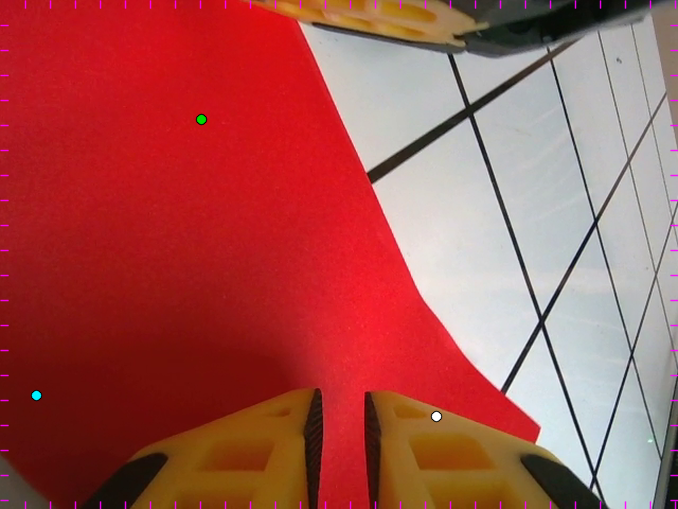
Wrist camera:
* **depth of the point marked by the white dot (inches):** 3.0
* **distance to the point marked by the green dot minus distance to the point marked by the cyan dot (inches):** 0.8
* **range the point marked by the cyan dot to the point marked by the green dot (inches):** 2.3
